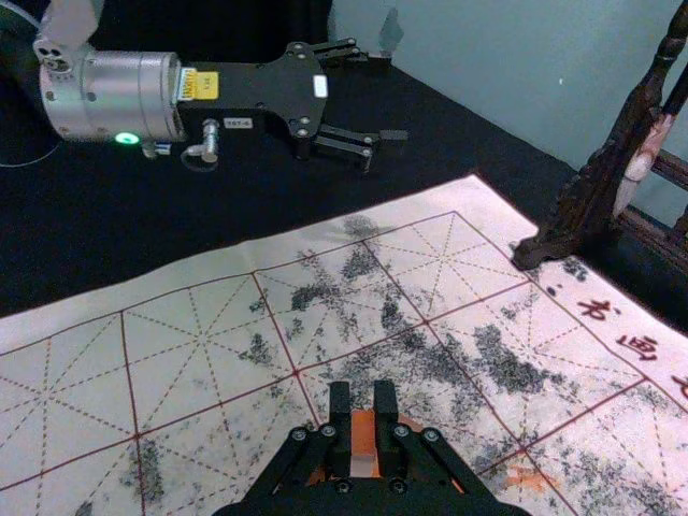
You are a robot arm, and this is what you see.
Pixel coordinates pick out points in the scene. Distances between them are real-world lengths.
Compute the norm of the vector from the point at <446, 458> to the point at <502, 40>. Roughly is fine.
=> Approximately 50 centimetres.
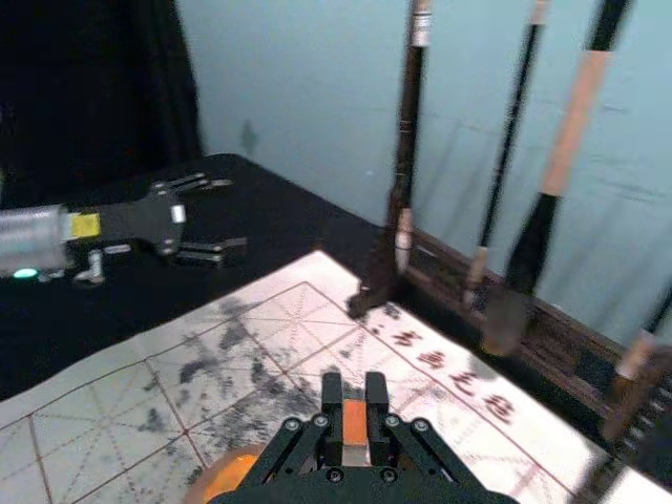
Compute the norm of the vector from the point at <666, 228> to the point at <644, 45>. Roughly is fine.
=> Approximately 15 centimetres.
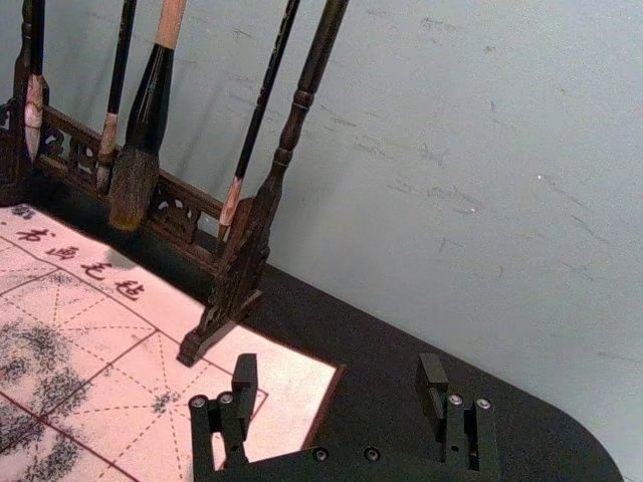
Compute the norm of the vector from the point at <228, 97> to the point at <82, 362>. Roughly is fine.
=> Approximately 28 centimetres.
